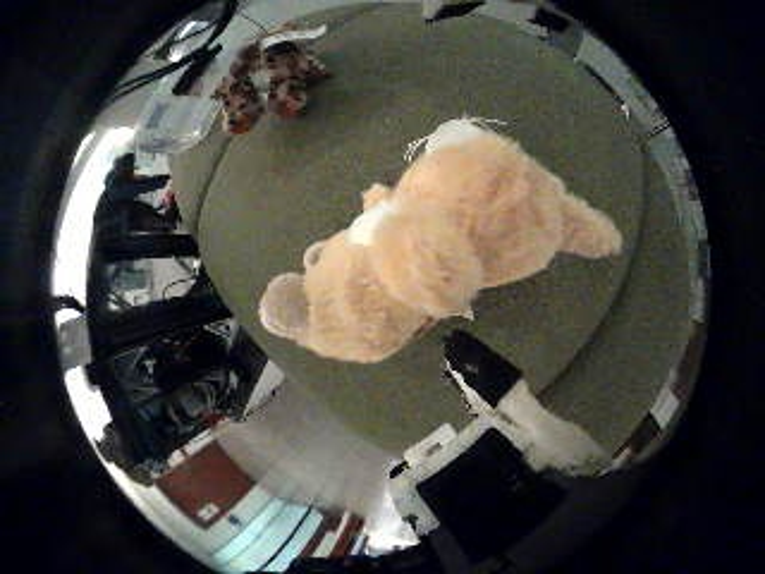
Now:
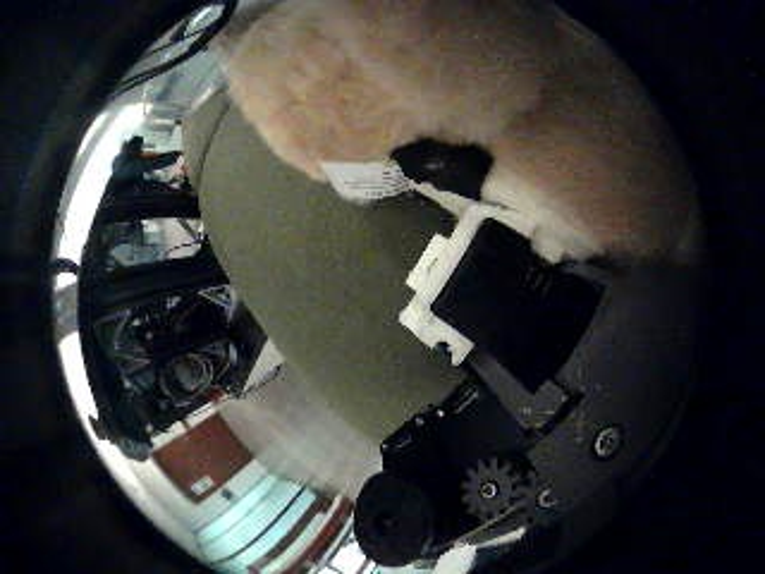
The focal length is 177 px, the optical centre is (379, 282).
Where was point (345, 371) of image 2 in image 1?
[336, 384]
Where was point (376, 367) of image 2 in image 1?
[356, 379]
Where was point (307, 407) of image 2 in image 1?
[305, 427]
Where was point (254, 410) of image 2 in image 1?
[253, 433]
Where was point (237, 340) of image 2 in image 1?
[237, 367]
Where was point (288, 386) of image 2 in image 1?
[284, 407]
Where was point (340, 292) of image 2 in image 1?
hidden
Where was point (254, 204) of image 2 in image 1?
[258, 264]
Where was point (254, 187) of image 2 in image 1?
[256, 251]
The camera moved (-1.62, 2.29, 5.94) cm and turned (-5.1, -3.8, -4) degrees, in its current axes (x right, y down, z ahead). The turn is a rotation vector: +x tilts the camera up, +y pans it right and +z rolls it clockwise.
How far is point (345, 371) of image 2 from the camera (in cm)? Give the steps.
Match in image 1: (336, 384)
Lens distortion: too large to triangulate
Depth by eye ≈ 13.0 cm
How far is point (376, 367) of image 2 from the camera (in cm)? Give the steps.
Match in image 1: (356, 379)
Lens distortion: too large to triangulate
Depth by eye ≈ 11.8 cm
